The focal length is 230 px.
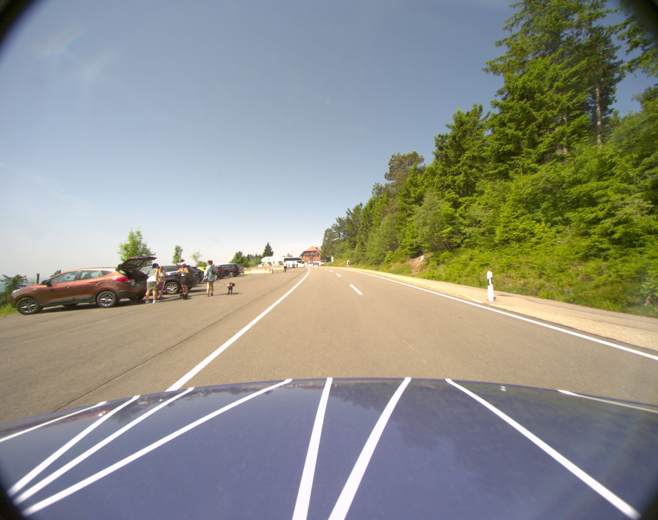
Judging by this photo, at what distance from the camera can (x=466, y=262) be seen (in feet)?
51.5

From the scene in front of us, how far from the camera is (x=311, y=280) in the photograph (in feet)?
62.9

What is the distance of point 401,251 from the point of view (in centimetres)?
3175

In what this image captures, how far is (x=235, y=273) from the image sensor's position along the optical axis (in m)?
27.6

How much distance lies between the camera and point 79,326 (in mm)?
6899

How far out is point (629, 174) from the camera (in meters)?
8.33

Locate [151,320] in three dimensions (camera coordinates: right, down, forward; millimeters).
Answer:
(-5687, 1837, 7357)

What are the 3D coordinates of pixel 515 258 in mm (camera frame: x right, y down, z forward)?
(9989, -211, 12480)

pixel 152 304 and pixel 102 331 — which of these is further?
pixel 152 304

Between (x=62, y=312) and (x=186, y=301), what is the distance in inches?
184

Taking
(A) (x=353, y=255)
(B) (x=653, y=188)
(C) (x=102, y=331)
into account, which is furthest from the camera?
(A) (x=353, y=255)

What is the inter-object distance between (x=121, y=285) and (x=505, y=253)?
1851 cm

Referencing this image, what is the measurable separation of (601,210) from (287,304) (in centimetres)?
1266

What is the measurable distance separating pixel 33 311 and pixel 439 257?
23.6 m

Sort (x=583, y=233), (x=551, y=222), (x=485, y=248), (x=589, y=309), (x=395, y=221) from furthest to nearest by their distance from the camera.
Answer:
(x=395, y=221)
(x=485, y=248)
(x=551, y=222)
(x=583, y=233)
(x=589, y=309)

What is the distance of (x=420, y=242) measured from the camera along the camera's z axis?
2155 cm

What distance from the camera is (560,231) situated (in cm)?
1131

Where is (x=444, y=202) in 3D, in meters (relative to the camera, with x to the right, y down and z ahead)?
(10.90, -5.69, 22.04)

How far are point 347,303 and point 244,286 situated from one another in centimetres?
1030

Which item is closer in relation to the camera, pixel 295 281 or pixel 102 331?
pixel 102 331

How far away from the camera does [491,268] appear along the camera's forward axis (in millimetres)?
13484

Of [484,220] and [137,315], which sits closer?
[137,315]

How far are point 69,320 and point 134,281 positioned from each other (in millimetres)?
2966
